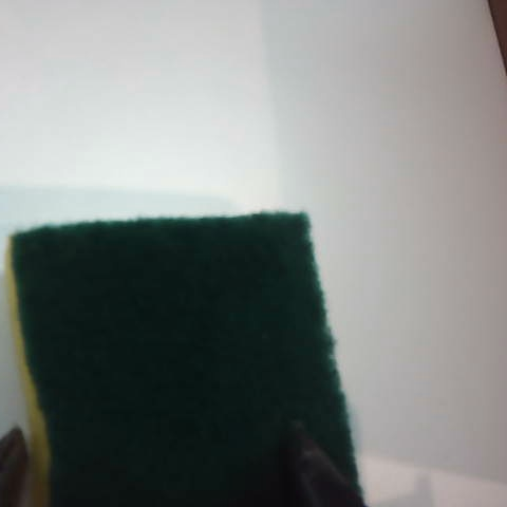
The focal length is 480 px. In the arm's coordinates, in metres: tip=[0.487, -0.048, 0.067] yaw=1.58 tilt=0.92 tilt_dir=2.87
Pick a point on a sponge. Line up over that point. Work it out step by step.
Sponge: at (179, 359)
Going straight down, the gripper lands at: (156, 446)
Gap right in the image ≈ 0.002 m
Gap up in the image ≈ 0.016 m
Image right, in the arm's axes = (cos(yaw), sin(yaw)) = (cos(1.58), sin(1.58)) = (-0.009, 1.000)
Image up, in the arm's axes = (-sin(yaw), cos(yaw)) = (-1.000, -0.009)
Move = gap right × image right + gap up × image up = 0.002 × (-0.009, 1.000) + 0.016 × (-1.000, -0.009) = (-0.016, 0.002) m
Goal = tip + move = (0.487, -0.048) + (-0.016, 0.002) = (0.471, -0.046) m
Length of the move = √((-0.016)² + 0.002²) = 0.016 m
Lined up before the move (within 0.02 m)? 0.016 < 0.02, so yes
